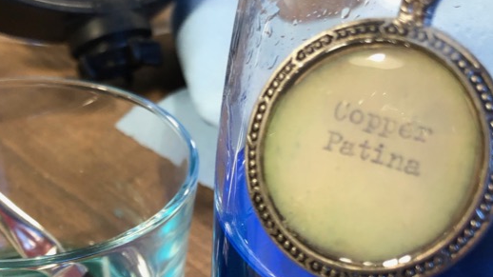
The true width of the round metal pendant is 1.5 in.
The round metal pendant has a depth from the camera of 7.5 in.
